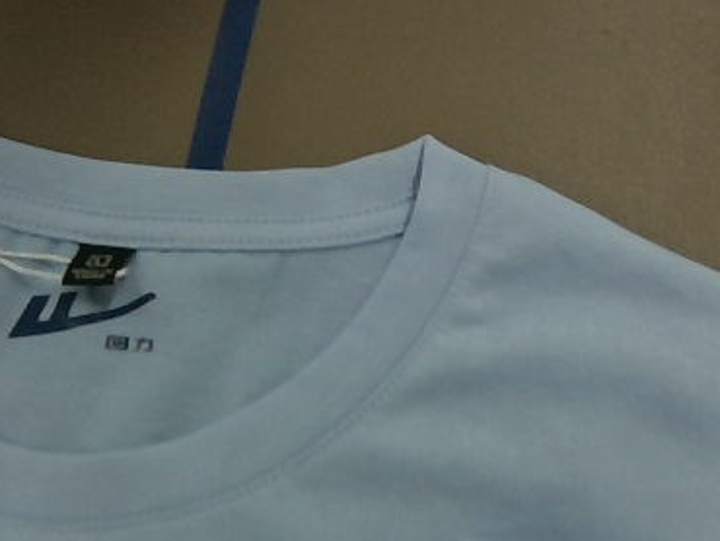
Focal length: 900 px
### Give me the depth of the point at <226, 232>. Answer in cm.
24.0

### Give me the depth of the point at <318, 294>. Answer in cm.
23.5

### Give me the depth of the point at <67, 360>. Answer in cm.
22.8

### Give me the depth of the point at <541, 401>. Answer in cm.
22.5

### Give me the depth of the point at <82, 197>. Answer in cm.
24.3

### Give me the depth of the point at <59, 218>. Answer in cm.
24.1

